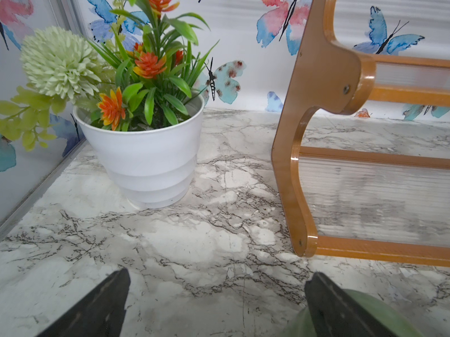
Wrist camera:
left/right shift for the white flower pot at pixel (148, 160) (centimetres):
6.4 to the left
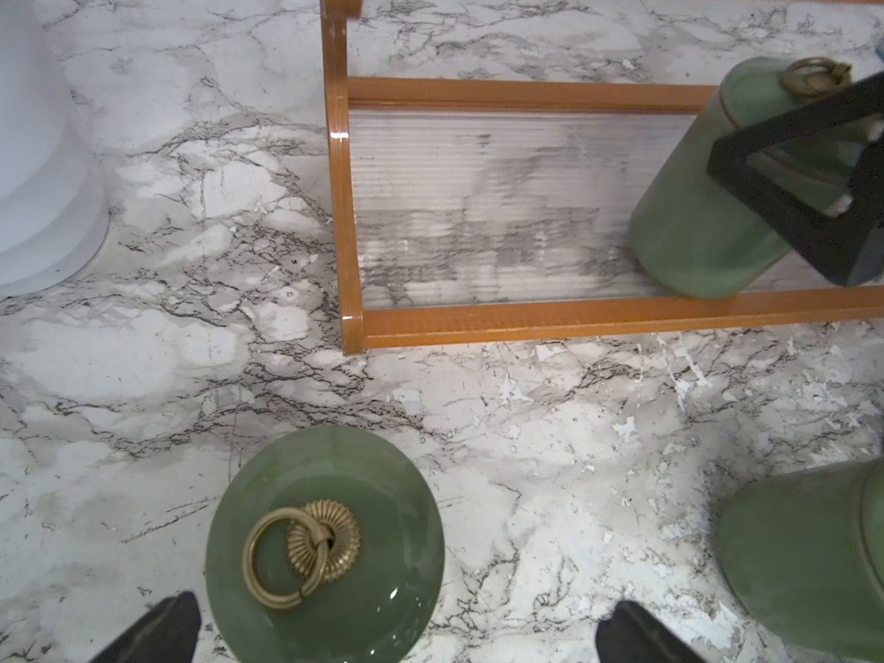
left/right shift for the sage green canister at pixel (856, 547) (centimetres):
17.2 to the right
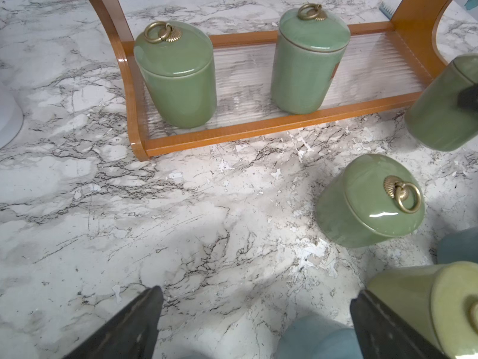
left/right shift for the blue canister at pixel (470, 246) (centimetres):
22.0 to the right
